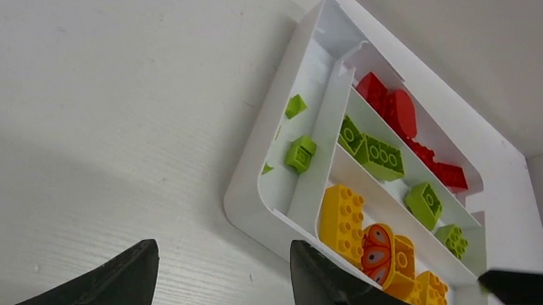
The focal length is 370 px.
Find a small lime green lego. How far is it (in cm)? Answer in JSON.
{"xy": [422, 201], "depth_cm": 40.0}
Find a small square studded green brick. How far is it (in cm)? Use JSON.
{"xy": [350, 138], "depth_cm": 34.9}
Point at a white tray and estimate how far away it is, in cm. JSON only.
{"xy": [311, 69], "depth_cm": 38.5}
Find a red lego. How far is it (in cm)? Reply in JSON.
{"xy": [398, 110], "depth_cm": 40.0}
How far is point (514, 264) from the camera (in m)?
0.568
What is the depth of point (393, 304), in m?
0.083
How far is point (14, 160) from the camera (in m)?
0.198
